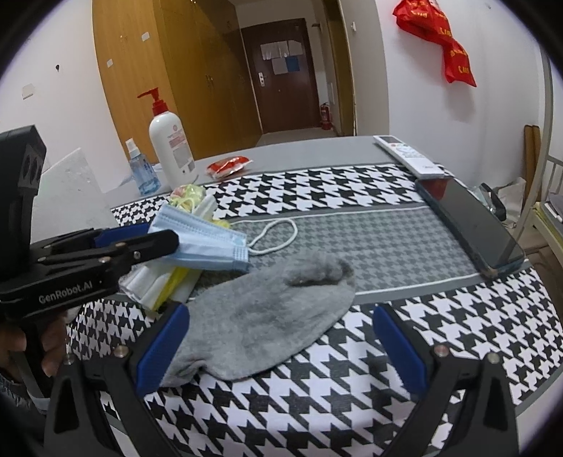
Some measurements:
**Question:** Point to the small blue spray bottle.
**Answer:** (x=141, y=172)

**Question:** Point to a white remote control.
**Answer:** (x=409, y=155)

**Question:** Depth reading at pixel (x=182, y=90) in cm? No need to be exact. Spell it out.
**Answer:** one hundred twenty-one centimetres

**Question:** What's the range from the camera to pixel (x=311, y=314) in cm? No need to be exact. Spell it out.
**Answer:** thirteen centimetres

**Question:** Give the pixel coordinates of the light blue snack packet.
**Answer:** not in view

